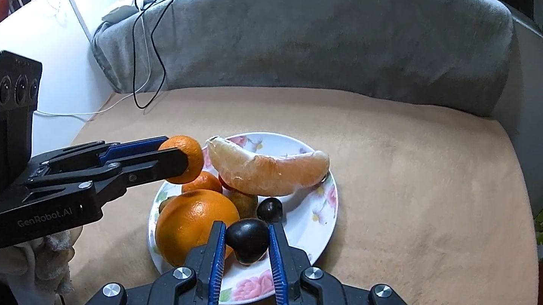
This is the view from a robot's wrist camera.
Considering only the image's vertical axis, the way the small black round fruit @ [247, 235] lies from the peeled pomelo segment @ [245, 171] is down.
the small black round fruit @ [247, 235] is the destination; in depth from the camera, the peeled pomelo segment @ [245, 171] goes closer
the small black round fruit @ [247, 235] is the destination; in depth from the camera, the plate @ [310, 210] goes closer
